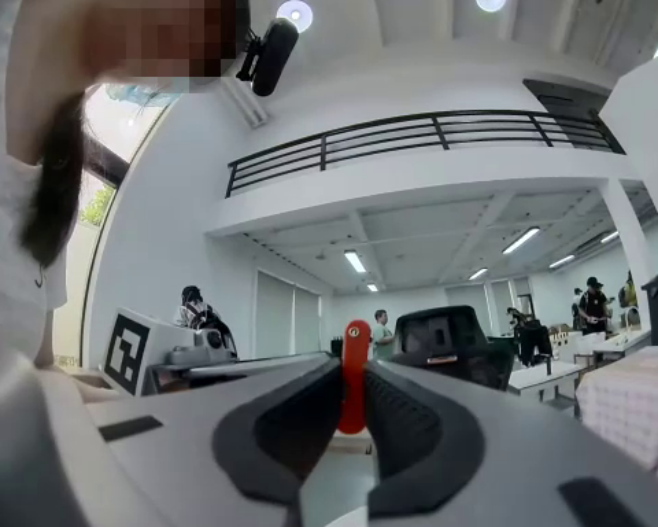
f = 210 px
[request] Would you say the surface at (259, 314) or the surface at (210, 169) is farther from the camera?
Options: the surface at (259, 314) | the surface at (210, 169)
[reply] the surface at (259, 314)
[request] Distance from camera: which is greater, the red knife at (355, 378) or the surface at (196, 125)?
Options: the red knife at (355, 378) | the surface at (196, 125)
[reply] the surface at (196, 125)
[request] i need the depth for the surface at (307, 124)
Options: 2.88 m | 1.61 m
[reply] 2.88 m
[request] What depth would a depth sensor at the camera report for the surface at (355, 96)?
Options: 0.98 m | 1.95 m | 2.76 m | 1.38 m
[reply] 2.76 m
[request] If you stretched a string from the surface at (483, 298) straight to the red knife at (355, 378), how long would it be?
Options: 6.09 m | 3.10 m
[reply] 6.09 m
[request] farther from camera: the surface at (483, 298) or the surface at (228, 295)?
Options: the surface at (483, 298) | the surface at (228, 295)
[reply] the surface at (483, 298)
